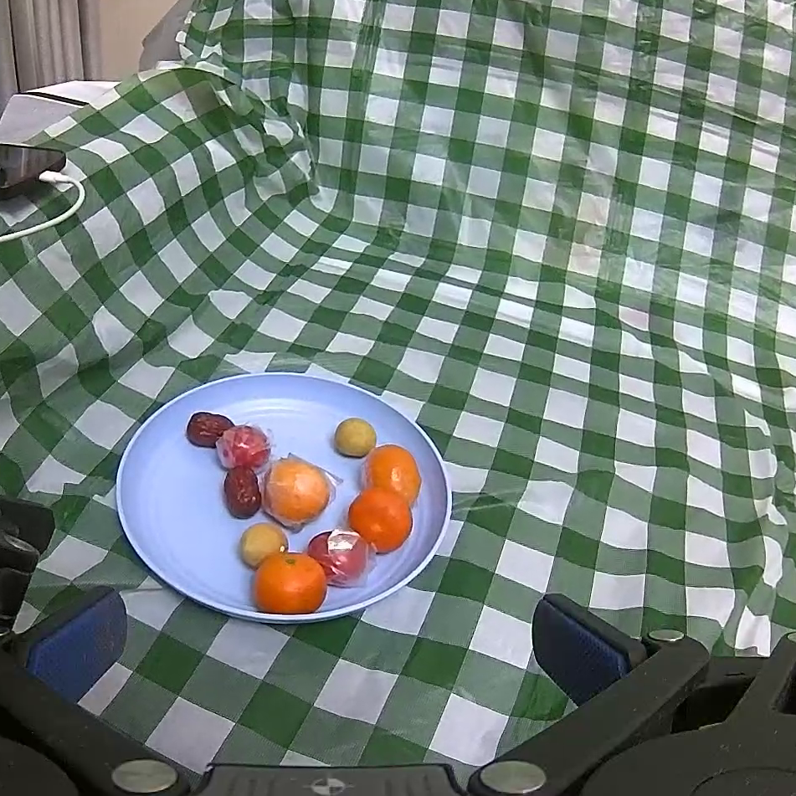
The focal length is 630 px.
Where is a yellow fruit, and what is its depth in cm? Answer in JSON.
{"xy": [263, 539], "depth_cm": 33.6}
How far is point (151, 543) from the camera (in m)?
0.343
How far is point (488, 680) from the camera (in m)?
0.299
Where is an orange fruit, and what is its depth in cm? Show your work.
Position in the image: (291, 581)
Edges: (254, 583), (326, 583)
Size in pixels = 326 - 254 = 72 px
Real size ≈ 3.7 cm
Depth = focal length * real size / size in pixels = 630 * 3.7 / 72 = 32.4 cm
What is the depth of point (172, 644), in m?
0.310
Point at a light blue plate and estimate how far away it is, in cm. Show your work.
Position in the image: (179, 524)
Edges: (120, 462), (443, 534)
Size in pixels = sqrt((443 - 120)^2 + (534 - 462)^2) = 331 px
Real size ≈ 19.9 cm
Depth = focal length * real size / size in pixels = 630 * 19.9 / 331 = 37.9 cm
